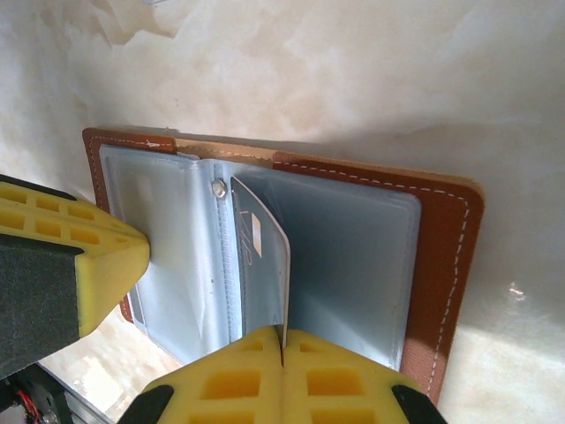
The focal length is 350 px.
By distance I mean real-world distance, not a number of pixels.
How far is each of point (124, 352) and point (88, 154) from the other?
0.130 meters

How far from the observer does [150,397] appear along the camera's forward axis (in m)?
0.060

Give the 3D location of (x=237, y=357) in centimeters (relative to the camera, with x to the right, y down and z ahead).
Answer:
(-1.0, 3.0, 7.4)

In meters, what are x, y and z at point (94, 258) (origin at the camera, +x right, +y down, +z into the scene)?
(-0.064, 0.014, 0.116)

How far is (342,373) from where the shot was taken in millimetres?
70

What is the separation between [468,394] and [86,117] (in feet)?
0.597

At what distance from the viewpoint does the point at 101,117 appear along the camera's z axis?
0.149m

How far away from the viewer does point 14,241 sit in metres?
0.102

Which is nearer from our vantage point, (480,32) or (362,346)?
(480,32)

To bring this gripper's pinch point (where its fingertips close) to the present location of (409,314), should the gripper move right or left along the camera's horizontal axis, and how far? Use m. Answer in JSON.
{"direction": "right", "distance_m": 0.034}

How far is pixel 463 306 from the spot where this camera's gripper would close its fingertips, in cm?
5.0

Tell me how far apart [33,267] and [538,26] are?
0.142 metres

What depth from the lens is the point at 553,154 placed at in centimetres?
7.3

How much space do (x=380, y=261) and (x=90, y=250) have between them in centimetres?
9.6

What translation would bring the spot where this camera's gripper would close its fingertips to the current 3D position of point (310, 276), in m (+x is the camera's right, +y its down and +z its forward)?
(0.008, -0.016, 0.015)

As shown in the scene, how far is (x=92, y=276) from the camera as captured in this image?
11.7 cm

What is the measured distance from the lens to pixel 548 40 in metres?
0.067

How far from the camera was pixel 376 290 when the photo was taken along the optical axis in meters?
0.097

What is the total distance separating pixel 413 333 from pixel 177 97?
0.358ft

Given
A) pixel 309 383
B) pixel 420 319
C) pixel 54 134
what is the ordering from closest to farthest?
pixel 309 383
pixel 420 319
pixel 54 134

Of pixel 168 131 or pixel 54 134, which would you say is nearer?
pixel 168 131

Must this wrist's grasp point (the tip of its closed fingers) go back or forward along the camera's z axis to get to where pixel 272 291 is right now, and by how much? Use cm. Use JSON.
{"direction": "forward", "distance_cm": 1.8}

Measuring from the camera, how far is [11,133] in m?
0.199

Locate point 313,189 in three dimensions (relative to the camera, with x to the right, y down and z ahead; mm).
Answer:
(9, -7, 99)

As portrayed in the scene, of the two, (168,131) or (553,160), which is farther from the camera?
(168,131)

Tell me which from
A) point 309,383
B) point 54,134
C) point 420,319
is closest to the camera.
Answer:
point 309,383
